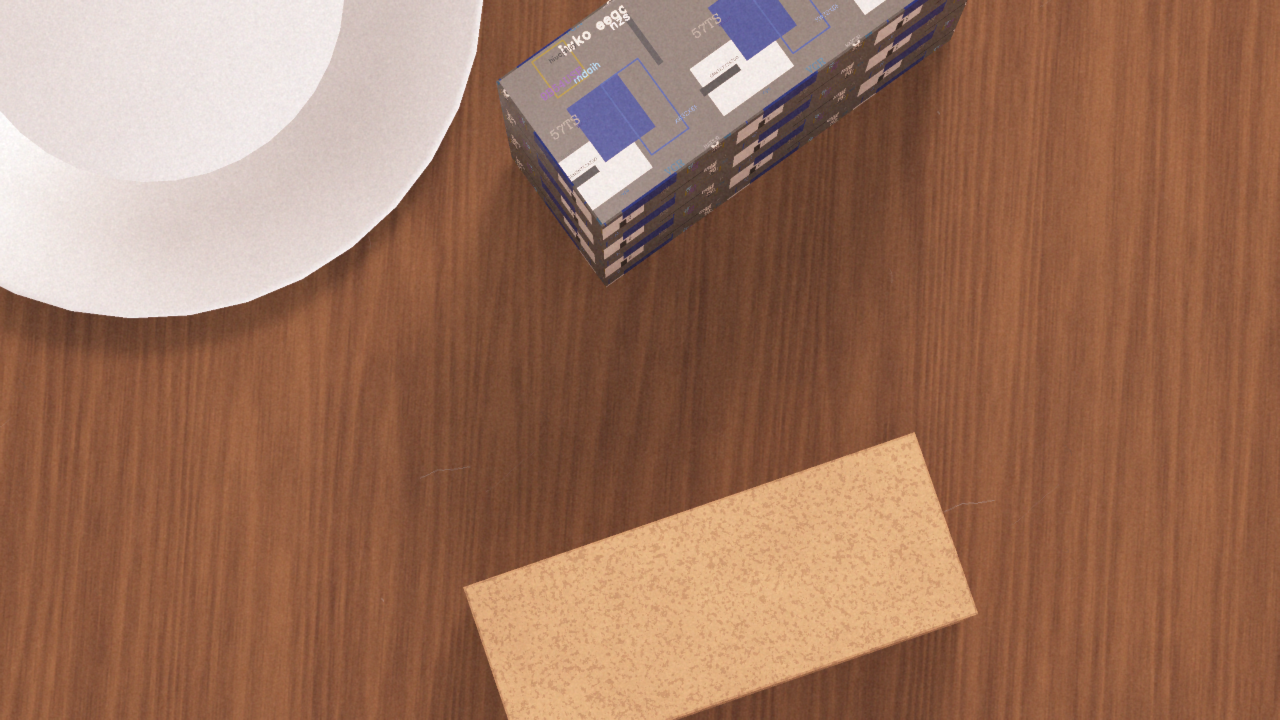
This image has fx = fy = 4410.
depth of the box @ x=727, y=595 -> 1.66 meters
is the camera less than 1 meter away from pixel x=464, y=189 -> no
How far does the camera sit from pixel x=1275, y=378? -> 1.77 meters
What's the camera depth reading for pixel x=35, y=263? -> 1.75 meters
Depth of pixel x=419, y=134 from the viewer? -> 1.75 meters
What depth does the camera see pixel x=1165, y=616 at? -> 1.76 meters
